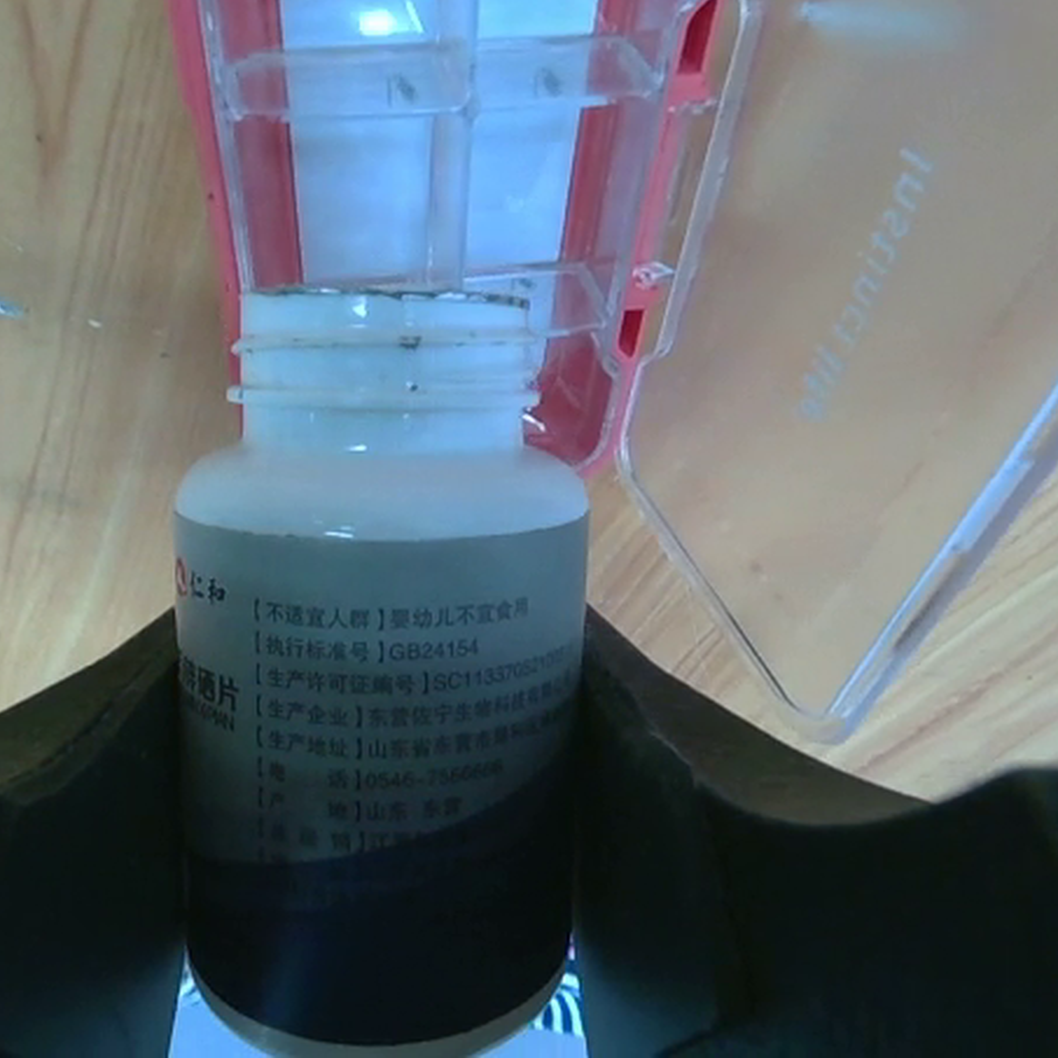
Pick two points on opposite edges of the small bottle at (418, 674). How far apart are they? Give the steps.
Actual size ~ 4.5 cm
Edge pixels: (180, 670), (577, 677)
Size in pixels = sqrt((577 - 180)**2 + (677 - 670)**2) = 397 px
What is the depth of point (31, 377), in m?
0.151
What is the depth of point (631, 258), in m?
0.137
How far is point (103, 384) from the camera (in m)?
0.155
